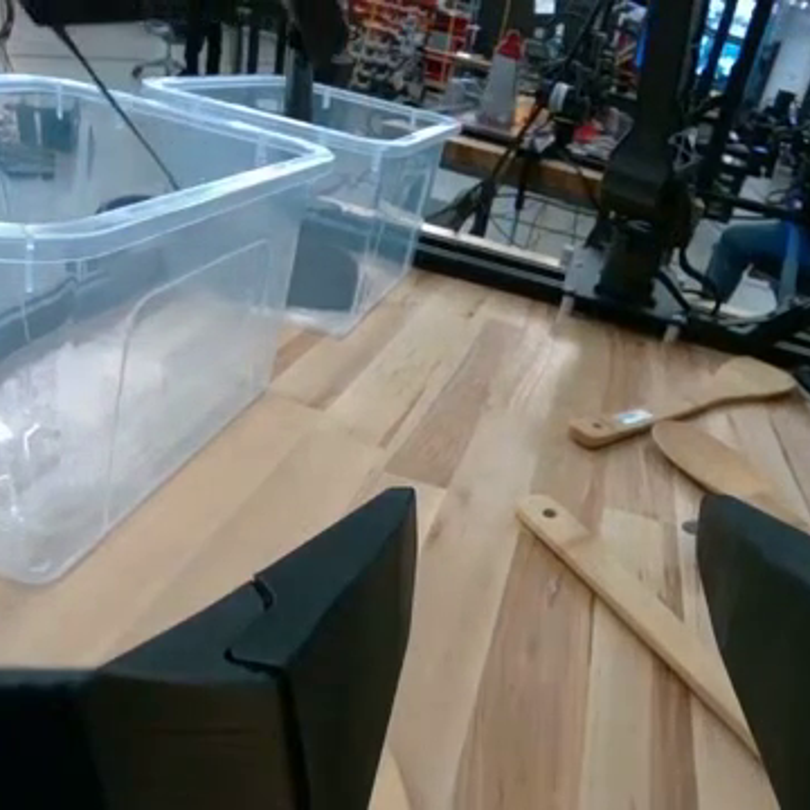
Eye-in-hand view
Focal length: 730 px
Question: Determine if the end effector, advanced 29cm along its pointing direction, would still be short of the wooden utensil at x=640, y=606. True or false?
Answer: false

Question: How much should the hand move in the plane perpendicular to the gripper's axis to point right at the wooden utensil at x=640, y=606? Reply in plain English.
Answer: The move is 6.0cm to the right and 16.0cm down.

